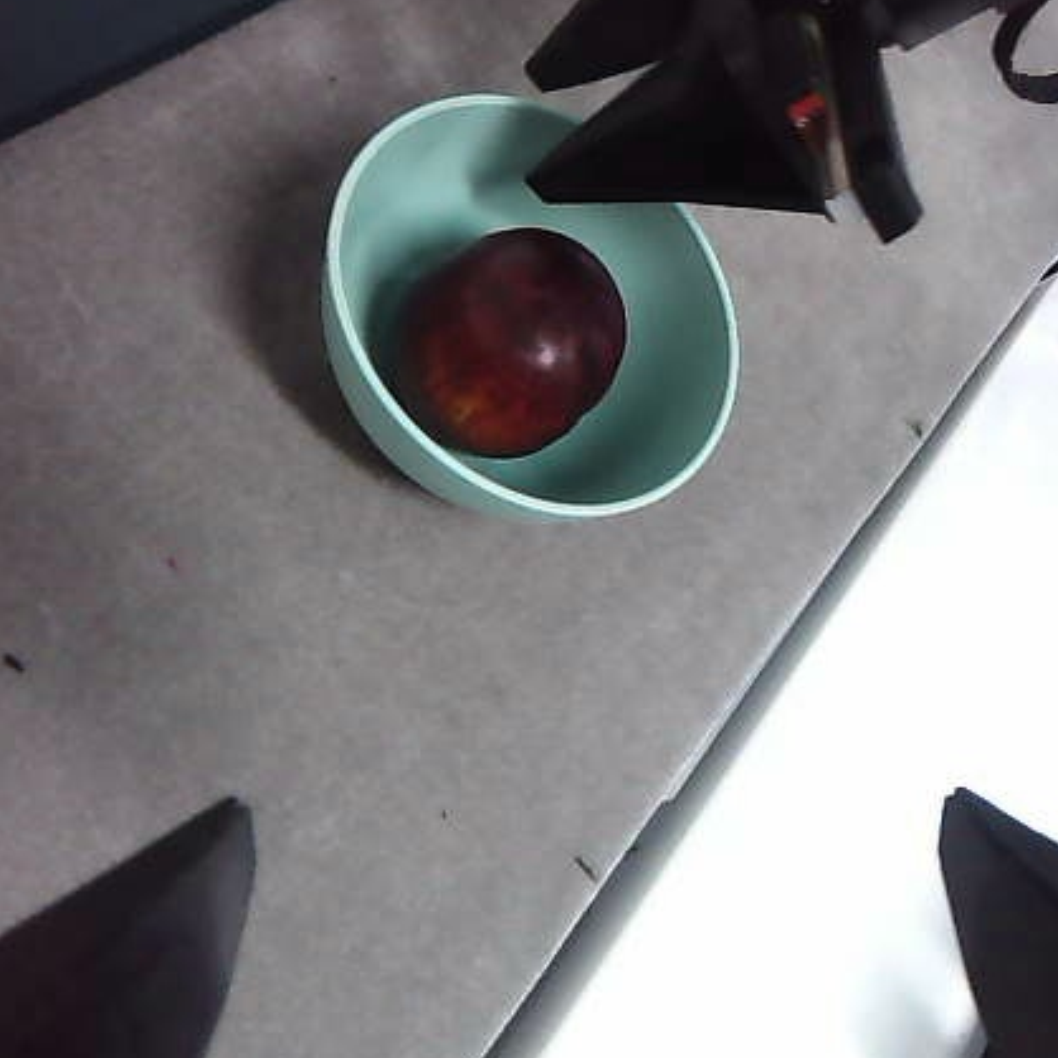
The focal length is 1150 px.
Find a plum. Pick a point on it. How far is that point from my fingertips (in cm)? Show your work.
Where the fingertips would meet: at (610, 824), depth ≈ 12.3 cm
Plum: at (512, 350), depth ≈ 30.1 cm
Ahead = object depth - fingertip depth = 30.1 - 12.3 = 17.8 cm
Right of the fingertips ≈ -2.4 cm
Down from the fingertips ≈ -8.2 cm
Total distance = √(ahead² + right² + down²) = √(17.8² + (-2.4)² + (-8.2)²) = 19.7 cm
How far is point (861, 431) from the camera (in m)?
0.430
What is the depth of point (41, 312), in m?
0.294
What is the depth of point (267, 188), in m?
0.335
